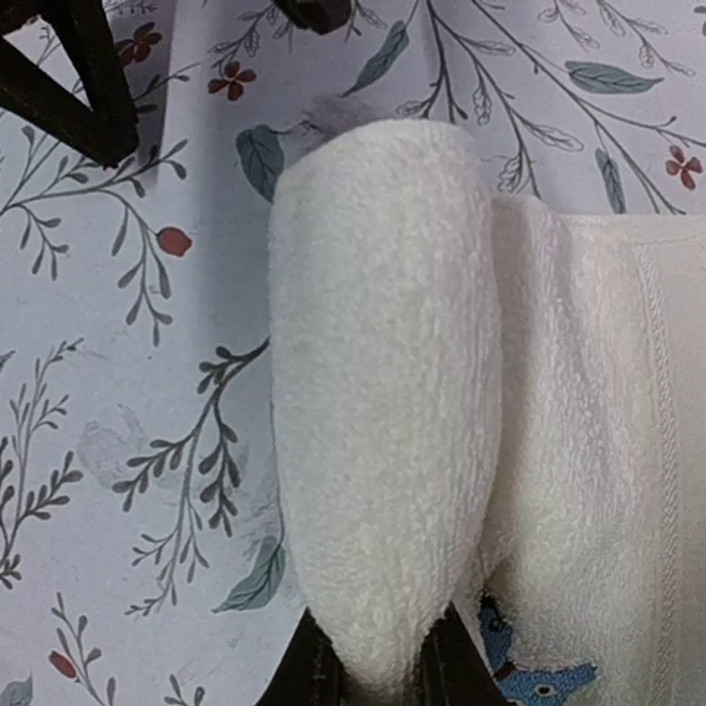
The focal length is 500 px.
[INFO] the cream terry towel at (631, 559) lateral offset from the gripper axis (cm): 5.7 right
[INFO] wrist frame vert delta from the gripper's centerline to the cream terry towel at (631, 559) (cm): 0.3 up
